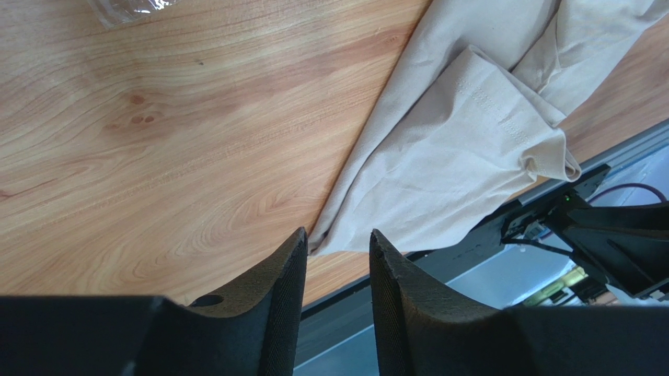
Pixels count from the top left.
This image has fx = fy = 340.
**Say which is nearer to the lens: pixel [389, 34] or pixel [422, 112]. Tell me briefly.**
Between pixel [389, 34] and pixel [422, 112], the one closer to the camera is pixel [389, 34].

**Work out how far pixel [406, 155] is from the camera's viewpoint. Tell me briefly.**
Pixel [406, 155] is at a depth of 25 cm.

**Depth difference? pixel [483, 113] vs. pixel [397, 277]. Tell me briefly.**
How much farther pixel [483, 113] is than pixel [397, 277] from the camera: 15 cm.

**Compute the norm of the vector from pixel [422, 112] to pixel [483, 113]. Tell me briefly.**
Pixel [483, 113] lies at a distance from pixel [422, 112] of about 5 cm.

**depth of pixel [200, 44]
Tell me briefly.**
The range from the camera to pixel [200, 44] is 16 cm.

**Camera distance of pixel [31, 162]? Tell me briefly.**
The camera sees pixel [31, 162] at a depth of 16 cm.

